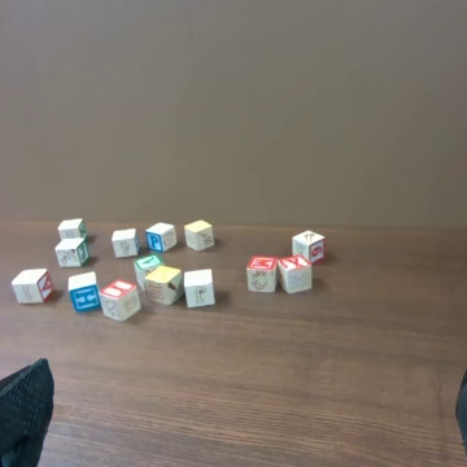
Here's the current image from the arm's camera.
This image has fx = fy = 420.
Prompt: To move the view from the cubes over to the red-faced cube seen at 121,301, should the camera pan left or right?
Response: left

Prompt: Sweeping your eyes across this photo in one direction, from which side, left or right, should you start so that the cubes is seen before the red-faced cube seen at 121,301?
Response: right

